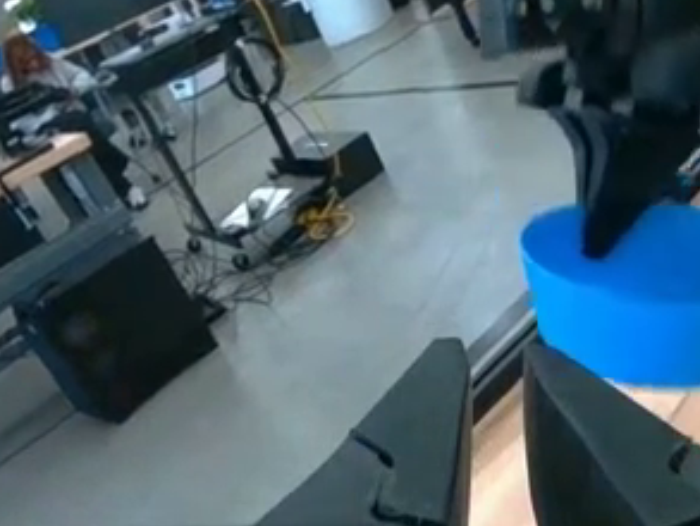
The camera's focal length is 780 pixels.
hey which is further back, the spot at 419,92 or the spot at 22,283 spot at 419,92
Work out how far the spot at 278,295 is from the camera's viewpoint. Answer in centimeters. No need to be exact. 332
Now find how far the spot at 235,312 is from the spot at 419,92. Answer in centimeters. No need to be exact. 229
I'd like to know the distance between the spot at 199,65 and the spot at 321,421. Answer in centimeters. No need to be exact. 184
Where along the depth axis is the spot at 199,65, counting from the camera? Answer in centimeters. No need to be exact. 350
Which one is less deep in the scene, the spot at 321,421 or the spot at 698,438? spot at 698,438
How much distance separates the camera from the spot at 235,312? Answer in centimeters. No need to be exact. 335
